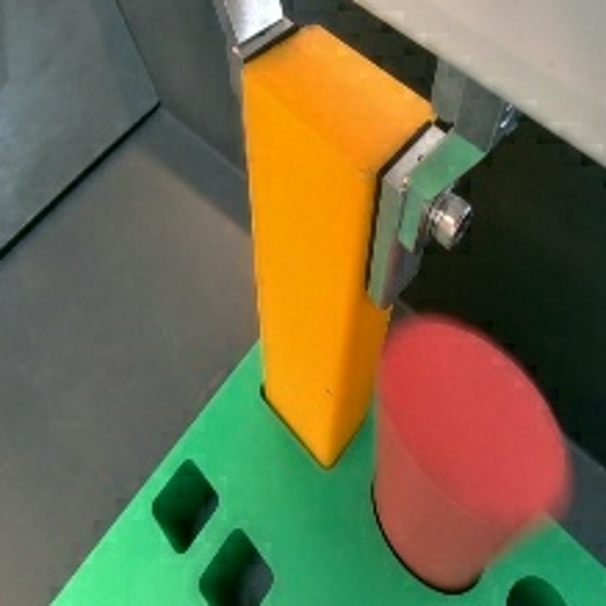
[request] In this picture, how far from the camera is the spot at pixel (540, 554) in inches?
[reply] 7.4 inches
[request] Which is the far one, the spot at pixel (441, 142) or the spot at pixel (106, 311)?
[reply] the spot at pixel (106, 311)
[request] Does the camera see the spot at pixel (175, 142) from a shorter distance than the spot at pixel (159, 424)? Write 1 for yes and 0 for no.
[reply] 0
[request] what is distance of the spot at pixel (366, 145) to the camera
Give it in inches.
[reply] 4.2 inches
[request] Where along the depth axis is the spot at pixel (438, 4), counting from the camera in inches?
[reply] 2.9 inches
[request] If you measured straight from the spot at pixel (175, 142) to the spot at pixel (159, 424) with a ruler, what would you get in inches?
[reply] 8.2 inches
